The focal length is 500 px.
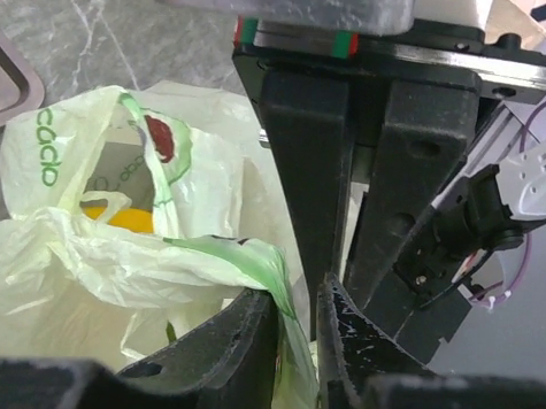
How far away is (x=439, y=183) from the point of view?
0.127m

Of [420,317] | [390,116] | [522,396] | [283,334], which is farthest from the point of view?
[420,317]

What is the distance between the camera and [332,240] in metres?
0.154

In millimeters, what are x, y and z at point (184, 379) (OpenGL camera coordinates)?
(-13, -25, -72)

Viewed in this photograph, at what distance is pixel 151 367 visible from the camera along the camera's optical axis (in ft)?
0.259

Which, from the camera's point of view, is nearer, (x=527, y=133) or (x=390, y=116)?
(x=390, y=116)

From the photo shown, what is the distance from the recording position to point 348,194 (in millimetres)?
151

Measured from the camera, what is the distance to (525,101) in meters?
0.122

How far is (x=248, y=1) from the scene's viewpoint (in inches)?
2.96

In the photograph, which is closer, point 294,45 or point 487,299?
point 294,45

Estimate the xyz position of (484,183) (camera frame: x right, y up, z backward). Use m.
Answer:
(0.227, 0.023, -0.514)

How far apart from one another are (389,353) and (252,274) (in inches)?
2.17

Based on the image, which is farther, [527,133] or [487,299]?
[527,133]

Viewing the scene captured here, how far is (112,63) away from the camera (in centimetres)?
55.1

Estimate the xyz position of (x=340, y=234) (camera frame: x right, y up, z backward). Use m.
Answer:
(0.022, -0.010, -0.156)

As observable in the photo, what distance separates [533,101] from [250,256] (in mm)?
85

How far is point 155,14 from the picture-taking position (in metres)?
0.597

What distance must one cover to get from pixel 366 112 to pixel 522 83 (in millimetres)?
39

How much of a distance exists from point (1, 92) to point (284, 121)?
1.508 feet

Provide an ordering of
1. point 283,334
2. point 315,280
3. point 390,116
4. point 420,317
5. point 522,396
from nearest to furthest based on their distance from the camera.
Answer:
point 522,396, point 390,116, point 283,334, point 315,280, point 420,317

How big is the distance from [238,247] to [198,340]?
2.02 inches

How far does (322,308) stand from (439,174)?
0.151 ft

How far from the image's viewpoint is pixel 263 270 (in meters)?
0.132
